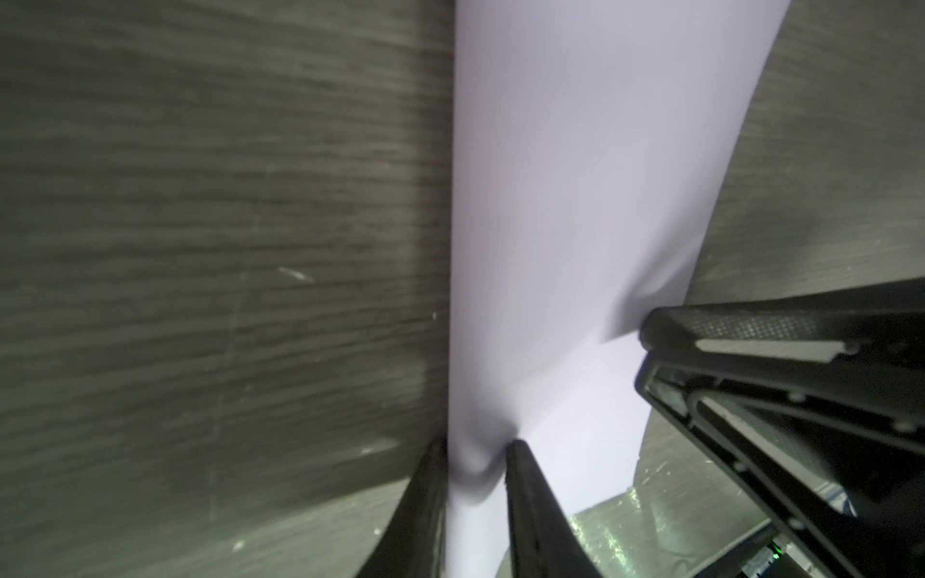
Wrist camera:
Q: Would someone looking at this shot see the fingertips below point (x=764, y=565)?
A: no
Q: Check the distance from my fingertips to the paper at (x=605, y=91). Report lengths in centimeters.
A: 9
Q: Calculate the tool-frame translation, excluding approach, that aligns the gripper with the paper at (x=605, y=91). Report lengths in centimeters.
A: right 3, then up 9
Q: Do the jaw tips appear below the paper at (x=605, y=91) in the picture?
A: yes
